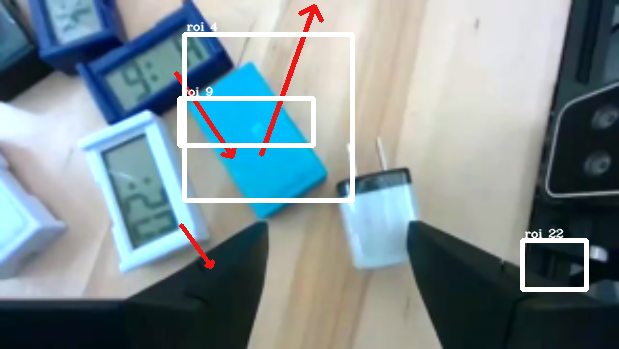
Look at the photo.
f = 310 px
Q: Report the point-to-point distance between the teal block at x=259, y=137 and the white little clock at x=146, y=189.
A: 54 mm.
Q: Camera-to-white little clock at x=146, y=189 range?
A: 135 mm.
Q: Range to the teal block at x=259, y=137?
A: 134 mm.
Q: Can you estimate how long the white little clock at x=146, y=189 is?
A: 62 mm.
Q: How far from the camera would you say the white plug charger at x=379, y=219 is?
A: 117 mm.
